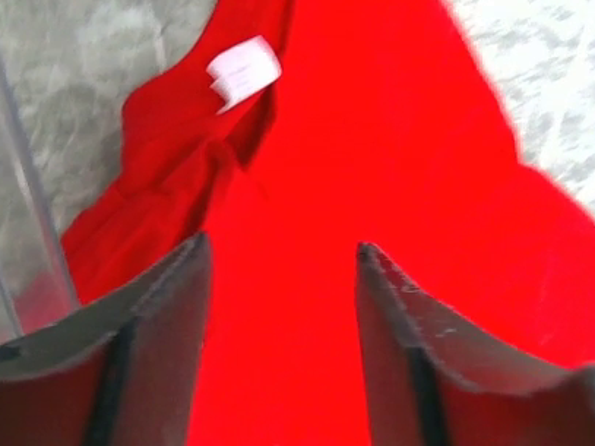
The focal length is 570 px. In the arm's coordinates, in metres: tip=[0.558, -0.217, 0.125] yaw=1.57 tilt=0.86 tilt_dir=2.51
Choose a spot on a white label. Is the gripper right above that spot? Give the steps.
White label: pixel (243, 72)
Where the gripper would land: (176, 194)
Gap right in the image ≈ 0.029 m
Gap up in the image ≈ 0.043 m
Image right, in the arm's axes = (cos(yaw), sin(yaw)) = (cos(1.57), sin(1.57)) = (0.001, 1.000)
Image up, in the arm's axes = (-sin(yaw), cos(yaw)) = (-1.000, 0.001)
Move = gap right × image right + gap up × image up = 0.029 × (0.001, 1.000) + 0.043 × (-1.000, 0.001) = (-0.043, 0.029) m
New position = tip + move = (0.558, -0.217) + (-0.043, 0.029) = (0.515, -0.188) m
Distance to move = √((-0.043)² + 0.029²) = 0.052 m
Lined up (within 0.02 m)? 0.052 ≥ 0.02, so no
